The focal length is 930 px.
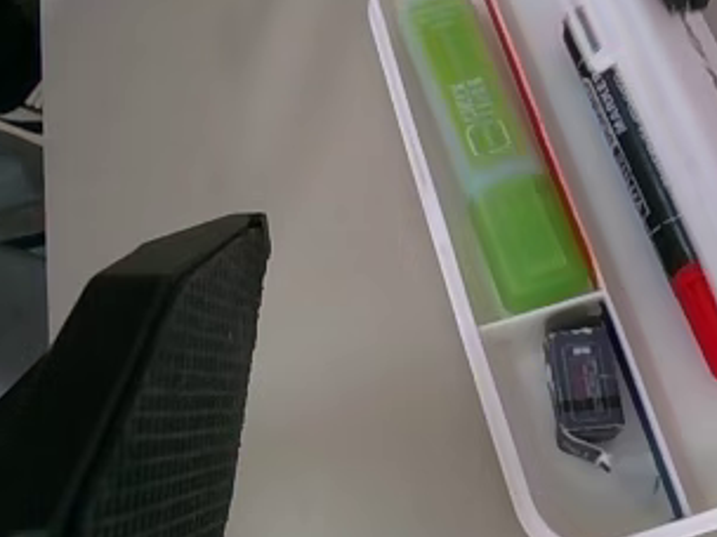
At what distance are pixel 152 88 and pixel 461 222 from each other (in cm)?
11.7

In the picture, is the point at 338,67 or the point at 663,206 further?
the point at 338,67

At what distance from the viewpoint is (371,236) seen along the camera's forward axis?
0.928ft

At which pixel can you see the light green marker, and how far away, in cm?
[487,144], 26.9 cm

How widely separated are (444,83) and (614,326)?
9.1 centimetres

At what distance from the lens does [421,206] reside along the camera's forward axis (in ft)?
0.934

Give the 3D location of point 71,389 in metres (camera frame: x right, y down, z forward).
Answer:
(-0.020, 0.008, 0.069)

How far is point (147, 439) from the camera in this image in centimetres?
7.1

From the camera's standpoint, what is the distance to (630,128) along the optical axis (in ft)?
0.853

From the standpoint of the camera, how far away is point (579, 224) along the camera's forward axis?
0.255m

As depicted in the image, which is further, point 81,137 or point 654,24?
point 81,137

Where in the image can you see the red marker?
(652, 189)

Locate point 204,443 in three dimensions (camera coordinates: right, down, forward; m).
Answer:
(-0.013, 0.015, 0.085)

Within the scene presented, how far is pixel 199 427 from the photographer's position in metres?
0.083

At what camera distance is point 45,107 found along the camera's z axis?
31.6 cm

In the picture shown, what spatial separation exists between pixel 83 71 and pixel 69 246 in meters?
0.066

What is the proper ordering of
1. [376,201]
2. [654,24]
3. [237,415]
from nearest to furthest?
1. [237,415]
2. [654,24]
3. [376,201]

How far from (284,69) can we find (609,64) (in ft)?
0.353

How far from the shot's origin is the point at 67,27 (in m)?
0.330
